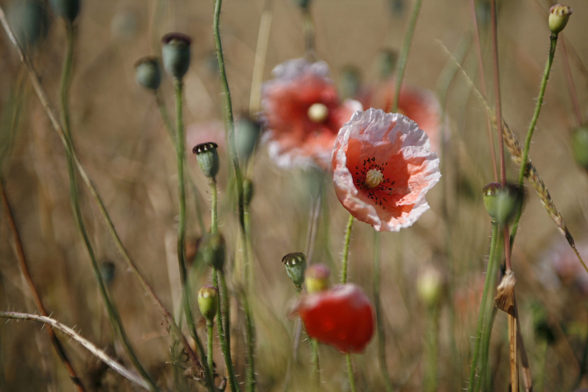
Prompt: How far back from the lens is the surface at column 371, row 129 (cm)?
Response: ~21.5 cm

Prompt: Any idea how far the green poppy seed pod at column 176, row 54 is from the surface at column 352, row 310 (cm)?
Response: ~14.1 cm

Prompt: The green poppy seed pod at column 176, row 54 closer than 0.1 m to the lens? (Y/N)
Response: N

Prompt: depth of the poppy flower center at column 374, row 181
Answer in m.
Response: ~0.232 m

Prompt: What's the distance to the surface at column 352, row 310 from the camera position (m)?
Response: ~0.157 m

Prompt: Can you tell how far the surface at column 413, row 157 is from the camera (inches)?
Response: ~8.8 in

